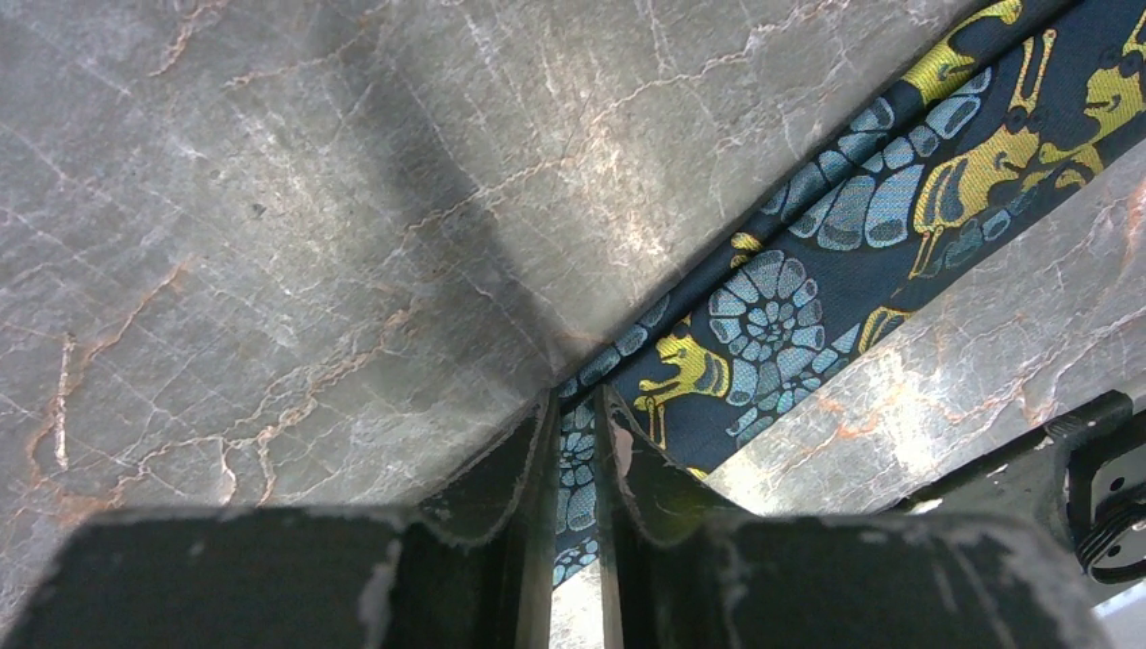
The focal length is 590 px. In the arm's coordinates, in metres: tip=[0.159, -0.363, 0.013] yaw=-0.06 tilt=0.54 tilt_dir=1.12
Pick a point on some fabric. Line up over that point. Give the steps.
Fabric: at (1008, 115)
Going straight down, the gripper lands at: (570, 391)
Error right in the image ~ 0.108 m
Error up in the image ~ 0.067 m
Image right, in the arm's axes = (cos(yaw), sin(yaw)) = (cos(-0.06), sin(-0.06)) = (0.998, -0.060)
Image up, in the arm's axes = (-sin(yaw), cos(yaw)) = (0.060, 0.998)
Move = error right * image right + error up * image up = 0.108 * (0.998, -0.060) + 0.067 * (0.060, 0.998) = (0.112, 0.060) m
Target = tip + move = (0.159, -0.363) + (0.112, 0.060) = (0.271, -0.303) m
Distance to move = sqrt(0.112**2 + 0.060**2) = 0.127 m
Lined up before the move (within 0.02 m)? 0.127 >= 0.02, so no
